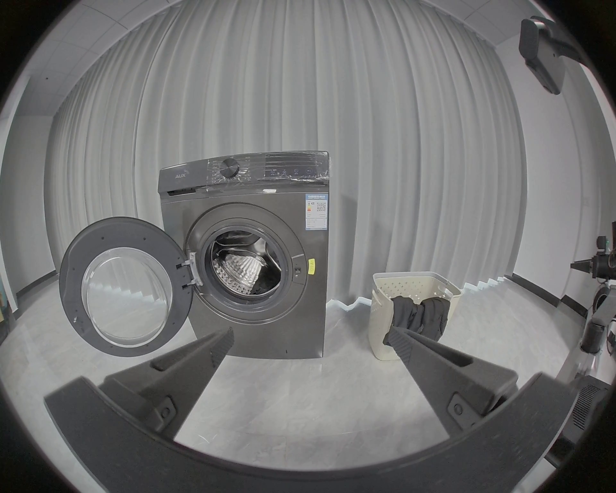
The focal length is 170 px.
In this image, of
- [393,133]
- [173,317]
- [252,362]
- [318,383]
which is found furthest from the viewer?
[393,133]

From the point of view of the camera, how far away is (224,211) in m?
0.50

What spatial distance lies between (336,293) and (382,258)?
0.39m

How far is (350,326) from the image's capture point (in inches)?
35.67

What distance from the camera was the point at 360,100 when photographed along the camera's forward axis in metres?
0.71

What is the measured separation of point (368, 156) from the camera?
2.785 ft

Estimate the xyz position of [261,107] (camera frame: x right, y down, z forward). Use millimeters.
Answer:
(-278, -824, 793)

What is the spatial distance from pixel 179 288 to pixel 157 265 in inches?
4.45

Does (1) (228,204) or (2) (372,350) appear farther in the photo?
(2) (372,350)

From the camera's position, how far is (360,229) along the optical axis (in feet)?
3.10

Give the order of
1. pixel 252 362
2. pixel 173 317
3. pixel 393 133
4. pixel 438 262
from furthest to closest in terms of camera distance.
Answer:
pixel 438 262 → pixel 393 133 → pixel 252 362 → pixel 173 317

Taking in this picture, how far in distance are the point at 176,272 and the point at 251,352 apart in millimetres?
474

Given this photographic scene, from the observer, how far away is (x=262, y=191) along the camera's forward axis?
1.552 ft

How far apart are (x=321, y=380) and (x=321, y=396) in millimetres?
73

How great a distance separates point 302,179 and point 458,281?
1.50 metres

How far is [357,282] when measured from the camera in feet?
3.48

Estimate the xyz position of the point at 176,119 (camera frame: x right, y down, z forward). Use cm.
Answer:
(-79.8, -76.5, 68.8)

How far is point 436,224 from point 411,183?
33.4 centimetres

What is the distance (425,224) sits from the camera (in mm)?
955

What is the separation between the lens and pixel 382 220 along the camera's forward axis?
3.127ft

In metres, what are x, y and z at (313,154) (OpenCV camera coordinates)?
(0.017, -0.271, 0.455)

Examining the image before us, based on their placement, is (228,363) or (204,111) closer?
(228,363)

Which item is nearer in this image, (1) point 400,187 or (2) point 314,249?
(2) point 314,249
